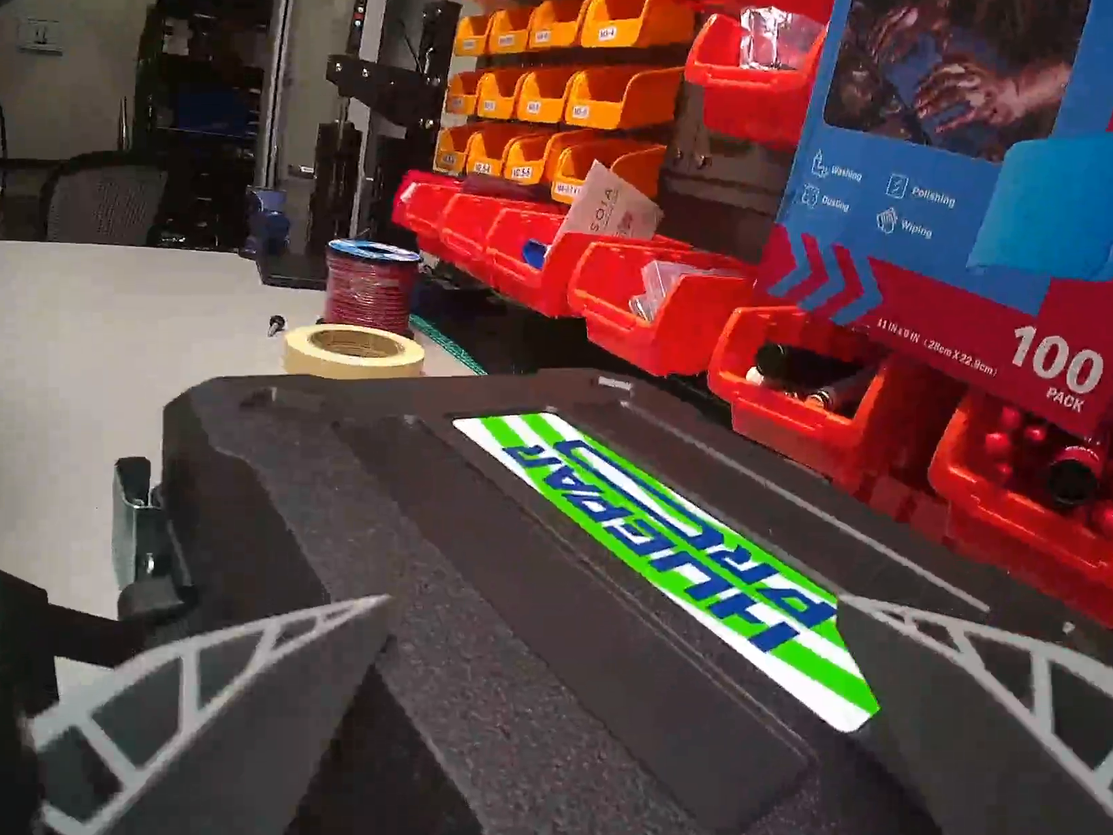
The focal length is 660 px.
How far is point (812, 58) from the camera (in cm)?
35.1
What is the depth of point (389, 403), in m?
0.21
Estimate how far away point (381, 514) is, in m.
0.15
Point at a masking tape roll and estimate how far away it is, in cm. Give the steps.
Pixel: (326, 352)
Endpoints: (284, 352), (424, 352)
Span in the image = 424 - 284 = 140 px
Real span ≈ 11.3 cm
Distance from the camera = focal length × real span / span in the image = 660 × 11.3 / 140 = 53.3 cm
